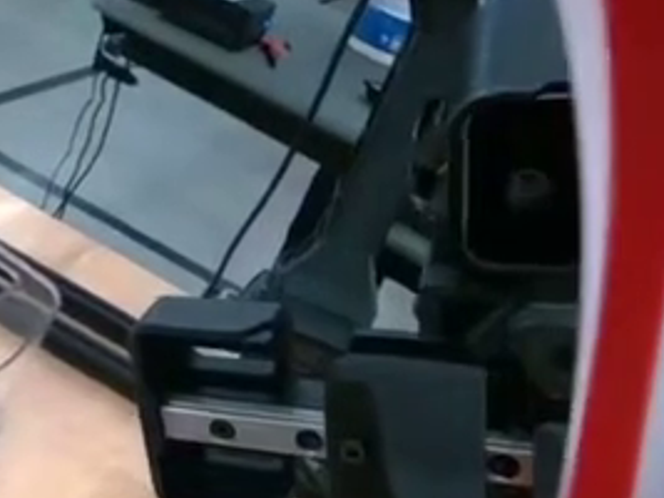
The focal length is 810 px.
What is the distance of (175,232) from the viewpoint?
2719 millimetres

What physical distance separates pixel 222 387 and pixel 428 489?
6.2 cm

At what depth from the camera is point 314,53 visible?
44.62 inches

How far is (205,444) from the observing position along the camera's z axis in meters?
0.20

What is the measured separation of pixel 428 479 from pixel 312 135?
832 mm

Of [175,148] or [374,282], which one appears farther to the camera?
[175,148]

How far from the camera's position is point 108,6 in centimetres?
101.9

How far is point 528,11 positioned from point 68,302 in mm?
554

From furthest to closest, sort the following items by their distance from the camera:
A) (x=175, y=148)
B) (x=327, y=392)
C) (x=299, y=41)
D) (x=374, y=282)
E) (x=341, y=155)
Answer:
(x=175, y=148), (x=299, y=41), (x=341, y=155), (x=374, y=282), (x=327, y=392)

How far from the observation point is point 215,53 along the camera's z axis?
3.280 feet

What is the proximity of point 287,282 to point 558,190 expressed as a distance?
414 mm

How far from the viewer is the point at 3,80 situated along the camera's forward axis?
3145mm

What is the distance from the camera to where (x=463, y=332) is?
177mm

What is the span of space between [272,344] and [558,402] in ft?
0.20

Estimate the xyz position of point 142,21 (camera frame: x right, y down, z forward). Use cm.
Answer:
(-23.9, -28.6, 101.0)

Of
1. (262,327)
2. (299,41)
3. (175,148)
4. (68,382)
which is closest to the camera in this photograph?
(262,327)

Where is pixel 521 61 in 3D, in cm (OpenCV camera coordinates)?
(3.3, -3.4, 16.0)

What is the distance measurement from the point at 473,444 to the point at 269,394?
0.184 ft

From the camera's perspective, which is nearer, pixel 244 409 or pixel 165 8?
pixel 244 409

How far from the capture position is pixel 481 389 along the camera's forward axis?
0.492 feet

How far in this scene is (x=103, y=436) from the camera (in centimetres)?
55.9

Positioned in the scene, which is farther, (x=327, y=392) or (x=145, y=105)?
(x=145, y=105)

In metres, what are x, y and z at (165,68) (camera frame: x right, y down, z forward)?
(-0.211, -0.226, 1.009)
